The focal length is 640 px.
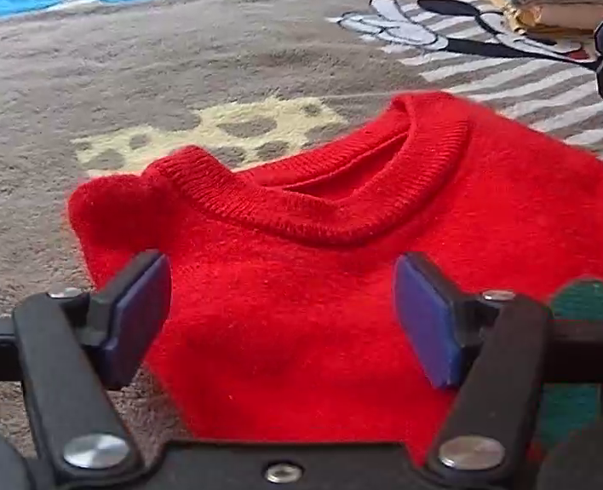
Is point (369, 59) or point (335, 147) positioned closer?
point (335, 147)

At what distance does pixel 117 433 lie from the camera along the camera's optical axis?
68mm

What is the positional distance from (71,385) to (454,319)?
0.06m

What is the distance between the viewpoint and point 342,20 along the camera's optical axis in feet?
1.54

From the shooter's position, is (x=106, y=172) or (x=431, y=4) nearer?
(x=106, y=172)

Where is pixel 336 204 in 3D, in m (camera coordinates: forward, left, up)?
(0.219, -0.012, 0.014)

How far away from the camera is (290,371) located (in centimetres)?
16.6

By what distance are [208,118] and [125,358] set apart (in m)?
0.25

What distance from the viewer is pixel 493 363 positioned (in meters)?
0.08

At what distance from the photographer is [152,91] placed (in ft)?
1.18

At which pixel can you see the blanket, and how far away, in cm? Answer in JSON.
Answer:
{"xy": [129, 72], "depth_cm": 37.8}

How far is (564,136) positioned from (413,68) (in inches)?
4.65

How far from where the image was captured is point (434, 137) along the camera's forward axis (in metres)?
0.23

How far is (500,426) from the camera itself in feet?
0.23

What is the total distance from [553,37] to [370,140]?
0.32 metres

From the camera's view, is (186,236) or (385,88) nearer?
(186,236)

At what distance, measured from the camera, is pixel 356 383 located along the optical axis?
0.533ft

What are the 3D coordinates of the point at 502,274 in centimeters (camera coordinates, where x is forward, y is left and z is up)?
(18.8, -6.1, -1.1)
